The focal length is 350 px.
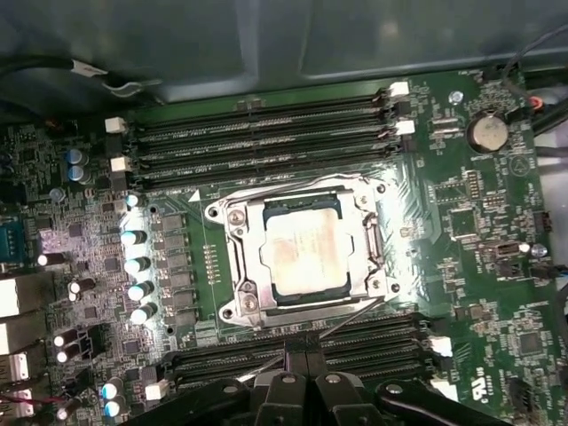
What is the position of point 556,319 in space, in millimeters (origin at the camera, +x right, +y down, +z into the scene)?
(156, 58, 199)

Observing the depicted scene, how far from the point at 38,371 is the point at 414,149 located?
0.740 ft

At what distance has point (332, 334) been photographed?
0.19 meters

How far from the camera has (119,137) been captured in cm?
17.5

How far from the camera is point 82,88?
165 mm

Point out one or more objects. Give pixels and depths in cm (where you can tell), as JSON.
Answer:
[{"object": "green motherboard", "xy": [470, 266], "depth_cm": 20.1}, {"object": "cpu cover", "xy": [365, 241], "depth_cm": 19.1}, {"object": "thin wire locking lever", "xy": [351, 318]}]

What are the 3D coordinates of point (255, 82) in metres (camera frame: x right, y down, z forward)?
(-0.014, -0.072, 0.188)

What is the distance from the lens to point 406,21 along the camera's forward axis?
14.8 centimetres

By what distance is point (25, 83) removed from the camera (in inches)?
5.86

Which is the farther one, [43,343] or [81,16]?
[43,343]

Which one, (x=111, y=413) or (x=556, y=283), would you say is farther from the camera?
(x=556, y=283)

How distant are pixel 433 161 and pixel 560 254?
104 millimetres

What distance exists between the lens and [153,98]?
0.19m

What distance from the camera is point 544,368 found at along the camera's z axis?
0.20 meters

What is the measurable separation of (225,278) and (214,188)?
1.95 inches

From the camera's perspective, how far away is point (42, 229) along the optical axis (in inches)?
7.38

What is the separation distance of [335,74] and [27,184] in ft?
0.58

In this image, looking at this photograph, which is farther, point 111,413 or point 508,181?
point 508,181
